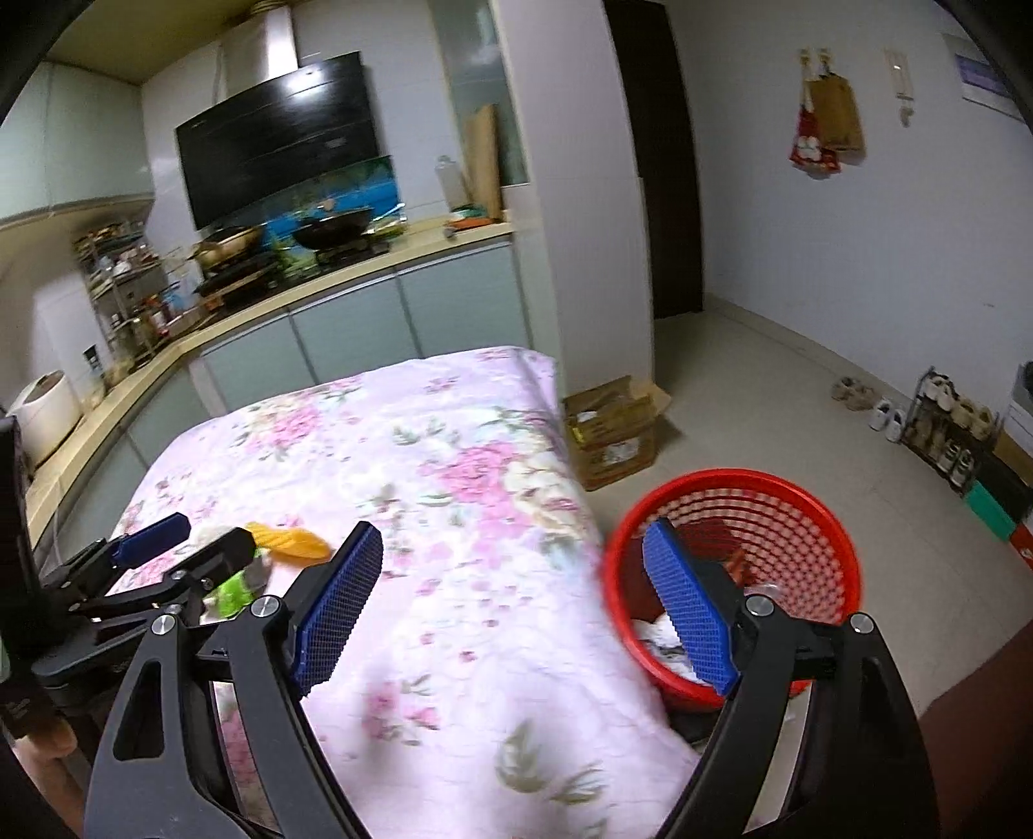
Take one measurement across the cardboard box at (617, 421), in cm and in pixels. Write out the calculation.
Physical size ≈ 29.8 cm
Endpoints: (605, 385), (636, 472)
Size in pixels = √((636 − 605)² + (472 − 385)²) = 92 px
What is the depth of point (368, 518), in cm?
32.8
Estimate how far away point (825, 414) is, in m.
1.255
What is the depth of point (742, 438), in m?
1.270
